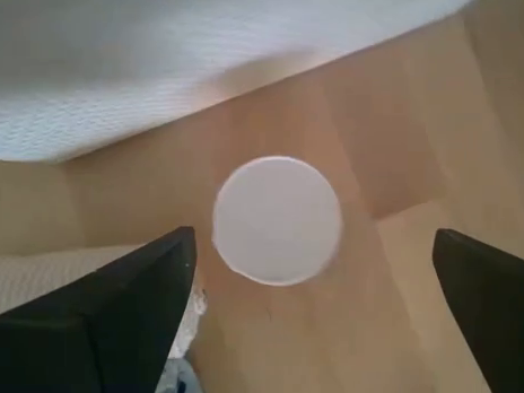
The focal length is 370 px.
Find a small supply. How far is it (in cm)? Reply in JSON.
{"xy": [278, 220], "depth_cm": 13.3}
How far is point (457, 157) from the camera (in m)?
0.206
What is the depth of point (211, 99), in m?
0.182
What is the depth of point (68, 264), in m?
0.168
